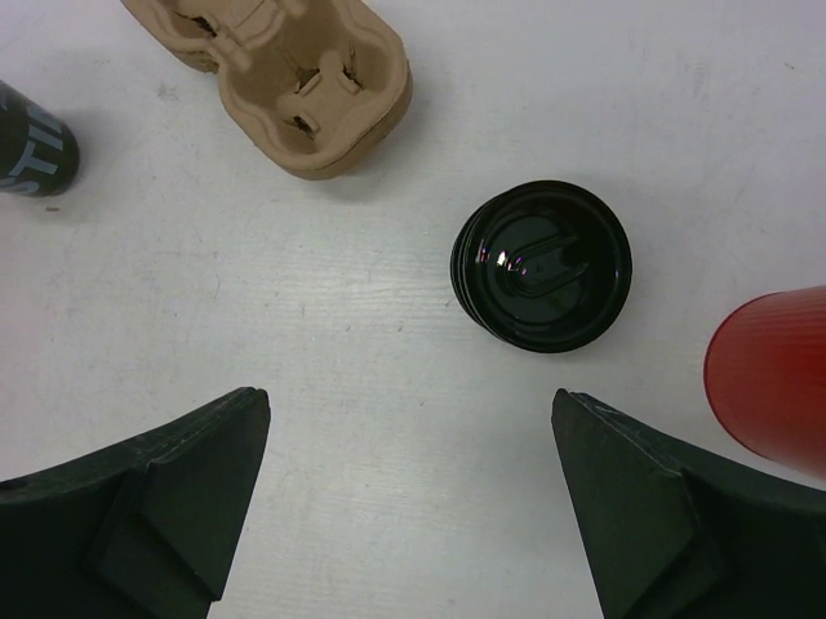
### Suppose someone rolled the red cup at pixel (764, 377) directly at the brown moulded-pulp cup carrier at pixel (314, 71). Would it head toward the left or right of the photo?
left

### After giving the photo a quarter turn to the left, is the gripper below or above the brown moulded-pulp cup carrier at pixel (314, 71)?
above

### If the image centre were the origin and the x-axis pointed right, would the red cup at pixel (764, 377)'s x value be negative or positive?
positive

